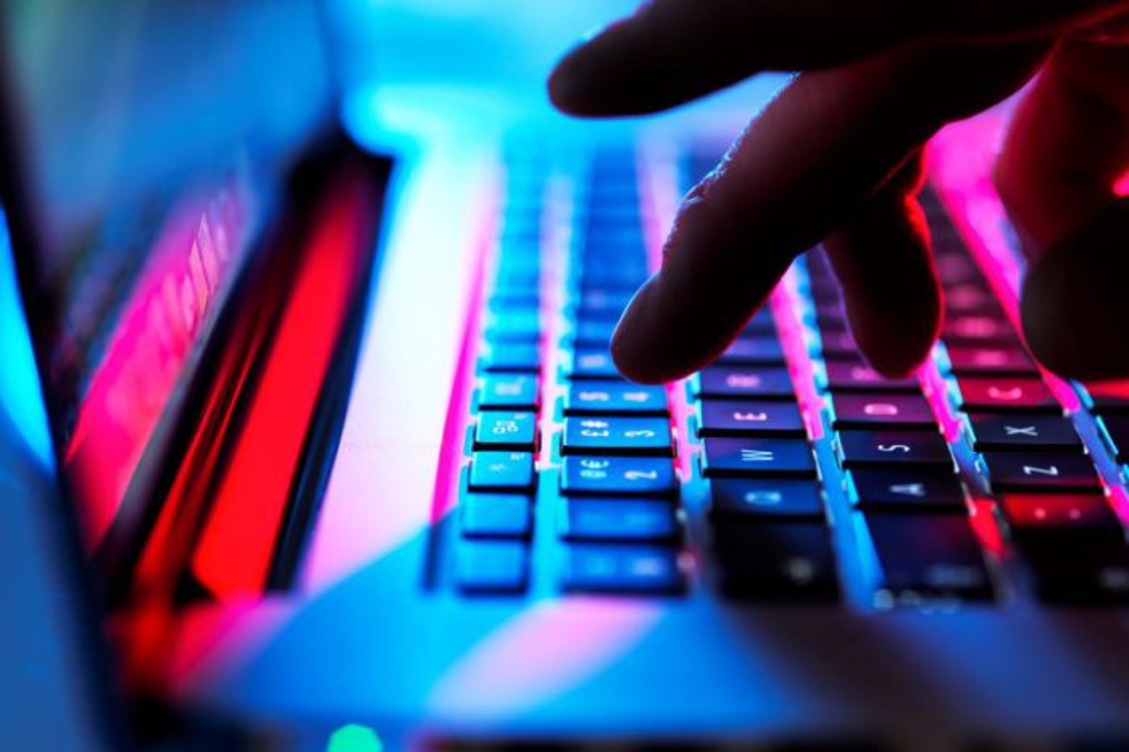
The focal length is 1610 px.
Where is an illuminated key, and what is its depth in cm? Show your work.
Location: (618, 475)
Edge pixels: (562, 475), (674, 478)
Size in the image = √((674 - 562)² + (478 - 475)²) = 112 px
Real size ≈ 1.5 cm
Distance = focal length × real size / size in the image = 1610 × 1.5 / 112 = 21.6 cm
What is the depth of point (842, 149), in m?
0.197
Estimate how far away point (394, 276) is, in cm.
26.9
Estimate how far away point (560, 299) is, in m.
0.265
